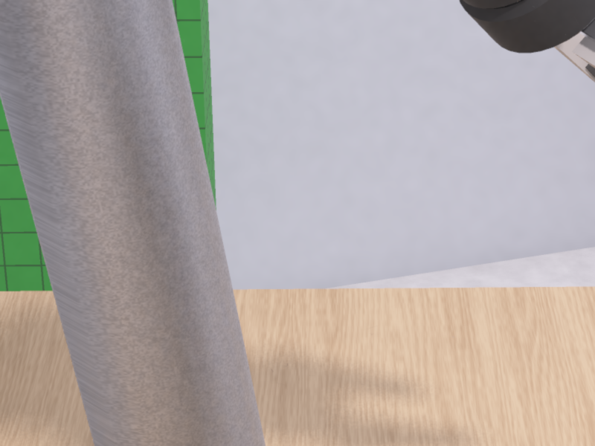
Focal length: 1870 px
Estimate the depth separation of pixel (443, 281) relative to pixel (117, 357). No need to be exact. Approximately 269 centimetres
Which is the far one, pixel (74, 97) or pixel (555, 147)? Pixel (555, 147)
Guess how far pixel (96, 97) is from the lens. No need to be exact. Approximately 77 centimetres
Tell me: pixel (362, 399) or pixel (82, 317), which is nearer the camera? Pixel (82, 317)
